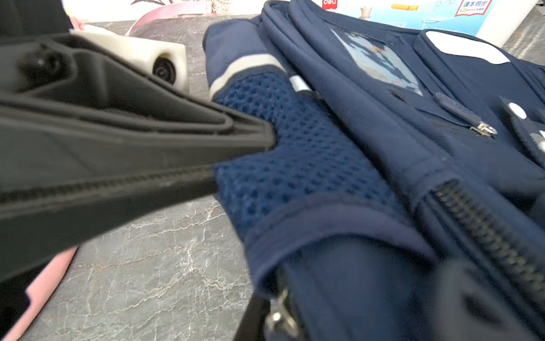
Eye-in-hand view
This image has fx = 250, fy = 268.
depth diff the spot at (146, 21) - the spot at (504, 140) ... 12.1 in
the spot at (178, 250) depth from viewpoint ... 9.8 in
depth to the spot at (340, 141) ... 3.2 in
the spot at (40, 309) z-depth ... 9.5 in
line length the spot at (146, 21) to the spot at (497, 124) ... 21.8 in
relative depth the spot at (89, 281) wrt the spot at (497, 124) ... 2.9 in
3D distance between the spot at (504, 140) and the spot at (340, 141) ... 6.5 in
